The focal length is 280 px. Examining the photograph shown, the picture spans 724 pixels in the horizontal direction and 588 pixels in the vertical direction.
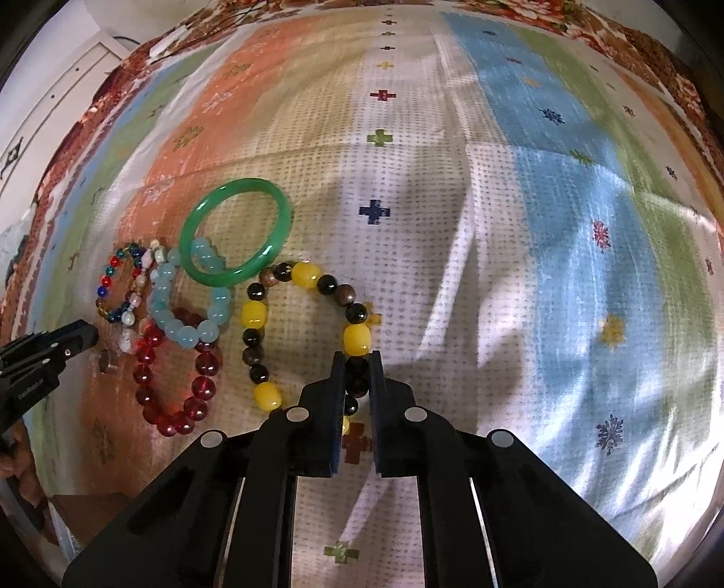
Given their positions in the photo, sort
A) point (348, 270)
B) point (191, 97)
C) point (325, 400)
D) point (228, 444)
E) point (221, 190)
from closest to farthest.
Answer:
point (228, 444) < point (325, 400) < point (348, 270) < point (221, 190) < point (191, 97)

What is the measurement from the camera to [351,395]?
0.114 m

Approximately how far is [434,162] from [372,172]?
0.122 feet

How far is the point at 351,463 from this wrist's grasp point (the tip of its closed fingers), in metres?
0.043

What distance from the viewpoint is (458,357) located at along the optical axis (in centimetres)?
11.4

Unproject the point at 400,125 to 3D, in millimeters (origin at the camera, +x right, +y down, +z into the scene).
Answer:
(26, -115, 160)

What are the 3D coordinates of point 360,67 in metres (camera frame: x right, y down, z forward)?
(0.000, -0.216, 0.196)

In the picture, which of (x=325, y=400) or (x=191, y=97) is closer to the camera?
(x=325, y=400)

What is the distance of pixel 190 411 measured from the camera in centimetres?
11.8

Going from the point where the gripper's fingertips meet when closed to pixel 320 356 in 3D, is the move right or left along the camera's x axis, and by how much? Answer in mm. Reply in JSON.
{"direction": "left", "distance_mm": 19}

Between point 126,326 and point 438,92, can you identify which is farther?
point 438,92

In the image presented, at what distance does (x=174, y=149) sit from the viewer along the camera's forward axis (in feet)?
0.658

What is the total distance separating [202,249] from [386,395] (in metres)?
0.137

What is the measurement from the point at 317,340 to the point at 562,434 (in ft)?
0.427

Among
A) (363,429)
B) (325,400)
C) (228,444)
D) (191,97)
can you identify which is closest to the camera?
(228,444)

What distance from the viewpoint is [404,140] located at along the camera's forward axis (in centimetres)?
15.5

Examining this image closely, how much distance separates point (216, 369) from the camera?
12.9 centimetres

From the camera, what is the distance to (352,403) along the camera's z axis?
11.3 cm

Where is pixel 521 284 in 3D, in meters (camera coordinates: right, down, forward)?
(0.078, -0.006, 0.119)

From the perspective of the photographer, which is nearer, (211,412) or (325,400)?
(325,400)

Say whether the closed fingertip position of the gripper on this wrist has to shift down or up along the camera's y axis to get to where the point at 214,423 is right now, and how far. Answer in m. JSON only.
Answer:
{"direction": "down", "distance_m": 0.029}

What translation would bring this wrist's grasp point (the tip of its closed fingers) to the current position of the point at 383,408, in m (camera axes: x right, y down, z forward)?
(0.006, -0.002, -0.049)

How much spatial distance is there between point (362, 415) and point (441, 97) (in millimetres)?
221

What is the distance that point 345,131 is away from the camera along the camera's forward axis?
16.4 centimetres

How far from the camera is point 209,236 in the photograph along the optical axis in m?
0.155

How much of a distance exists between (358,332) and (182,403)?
0.359ft

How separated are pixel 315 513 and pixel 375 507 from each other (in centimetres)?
2.9
